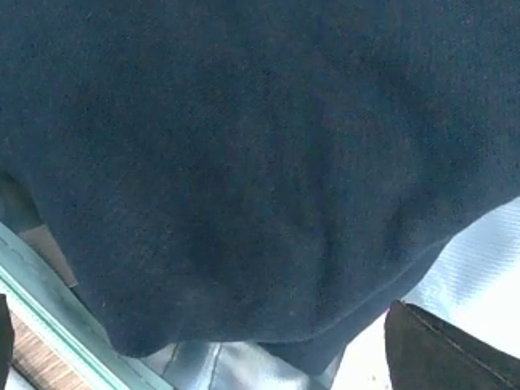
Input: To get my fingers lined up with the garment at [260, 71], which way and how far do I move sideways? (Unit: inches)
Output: 0.8 inches to the right
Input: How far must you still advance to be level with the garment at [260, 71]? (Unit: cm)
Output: 8.5 centimetres
